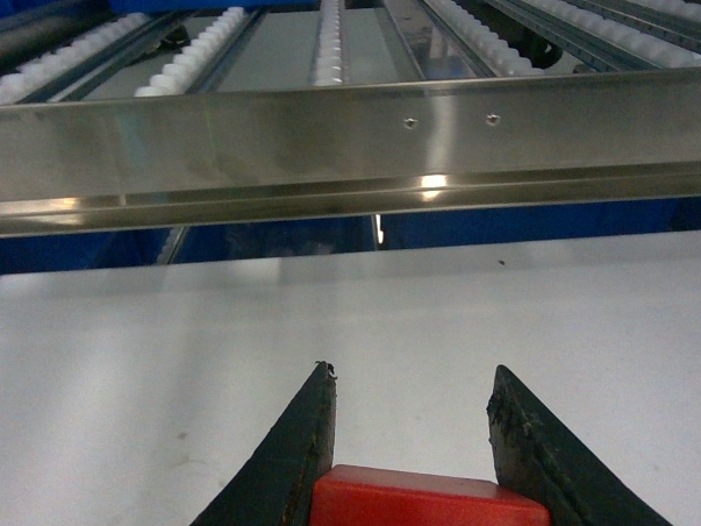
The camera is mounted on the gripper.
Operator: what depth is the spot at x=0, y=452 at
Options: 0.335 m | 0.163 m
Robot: 0.335 m
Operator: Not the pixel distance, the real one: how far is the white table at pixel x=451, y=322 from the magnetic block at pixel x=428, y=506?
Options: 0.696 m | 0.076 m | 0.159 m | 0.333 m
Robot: 0.333 m
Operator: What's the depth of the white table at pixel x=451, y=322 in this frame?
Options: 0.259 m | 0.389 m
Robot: 0.389 m
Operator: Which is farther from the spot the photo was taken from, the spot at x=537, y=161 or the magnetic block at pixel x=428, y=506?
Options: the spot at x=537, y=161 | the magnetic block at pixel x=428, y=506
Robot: the spot at x=537, y=161
